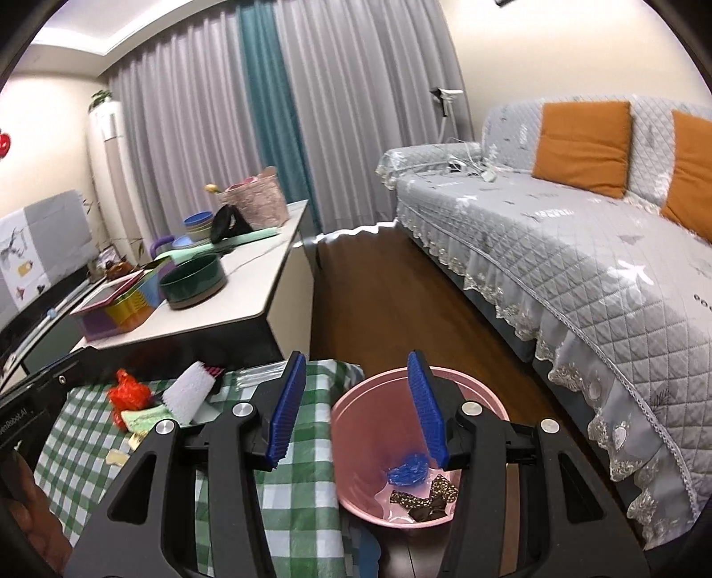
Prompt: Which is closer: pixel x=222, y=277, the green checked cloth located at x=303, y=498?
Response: the green checked cloth located at x=303, y=498

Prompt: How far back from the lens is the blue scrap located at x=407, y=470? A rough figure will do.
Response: roughly 46 cm

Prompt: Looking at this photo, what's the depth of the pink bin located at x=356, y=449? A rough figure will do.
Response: roughly 40 cm

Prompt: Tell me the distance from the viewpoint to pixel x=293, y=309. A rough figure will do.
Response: roughly 59 cm

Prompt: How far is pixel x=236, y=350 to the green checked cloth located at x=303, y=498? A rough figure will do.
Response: roughly 26 cm

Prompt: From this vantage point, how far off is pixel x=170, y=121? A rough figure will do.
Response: roughly 154 cm

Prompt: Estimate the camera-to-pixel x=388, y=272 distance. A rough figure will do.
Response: roughly 138 cm

